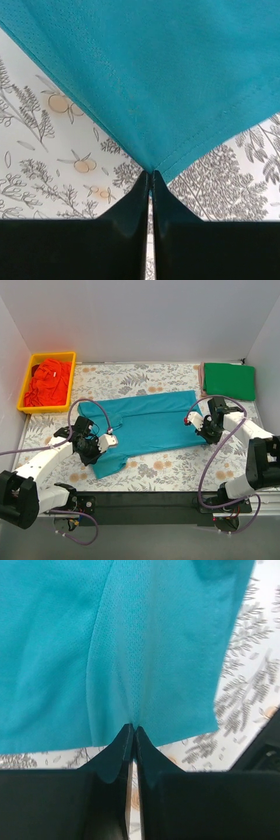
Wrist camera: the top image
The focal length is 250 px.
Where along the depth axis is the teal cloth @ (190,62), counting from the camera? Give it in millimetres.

~132 mm

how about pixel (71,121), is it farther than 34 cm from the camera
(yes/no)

no

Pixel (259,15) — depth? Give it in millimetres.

~118 mm

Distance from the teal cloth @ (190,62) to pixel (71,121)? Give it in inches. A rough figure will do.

~3 in

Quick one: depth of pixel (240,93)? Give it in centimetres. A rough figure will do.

~14 cm

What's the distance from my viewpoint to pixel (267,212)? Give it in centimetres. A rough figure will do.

~20 cm

